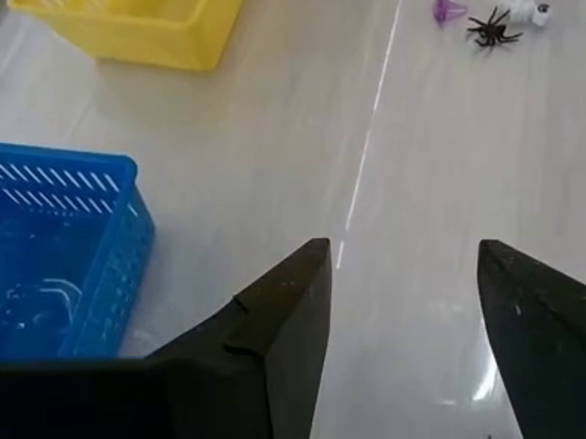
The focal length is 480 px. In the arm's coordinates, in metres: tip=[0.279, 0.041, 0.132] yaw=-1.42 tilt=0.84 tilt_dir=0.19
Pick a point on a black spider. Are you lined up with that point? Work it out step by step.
Black spider: pixel (488, 30)
Where the gripper would land if lowered vertically: (397, 351)
Offset right in the image ≈ 0.066 m
Offset up in the image ≈ 0.195 m
Image right, in the arm's axes = (cos(yaw), sin(yaw)) = (cos(-1.42), sin(-1.42)) = (0.150, -0.989)
Image up, in the arm's axes = (-sin(yaw), cos(yaw)) = (0.989, 0.150)
Move = offset right × image right + offset up × image up = 0.066 × (0.150, -0.989) + 0.195 × (0.989, 0.150) = (0.203, -0.036) m
New position = tip + move = (0.279, 0.041) + (0.203, -0.036) = (0.482, 0.005) m
Distance to move = √(0.203² + (-0.036)²) = 0.206 m
Lined up (within 0.02 m)? 0.206 ≥ 0.02, so no
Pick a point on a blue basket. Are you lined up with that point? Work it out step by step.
Blue basket: pixel (20, 223)
Where the gripper would land if lowered vertically: (397, 351)
Offset right in the image ≈ -0.207 m
Offset up in the image ≈ 0.068 m
Image right, in the arm's axes = (cos(yaw), sin(yaw)) = (cos(-1.42), sin(-1.42)) = (0.150, -0.989)
Image up, in the arm's axes = (-sin(yaw), cos(yaw)) = (0.989, 0.150)
Move = offset right × image right + offset up × image up = -0.207 × (0.150, -0.989) + 0.068 × (0.989, 0.150) = (0.036, 0.215) m
New position = tip + move = (0.279, 0.041) + (0.036, 0.215) = (0.315, 0.256) m
Distance to move = √(0.036² + 0.215²) = 0.218 m
Lined up (within 0.02 m)? 0.218 ≥ 0.02, so no
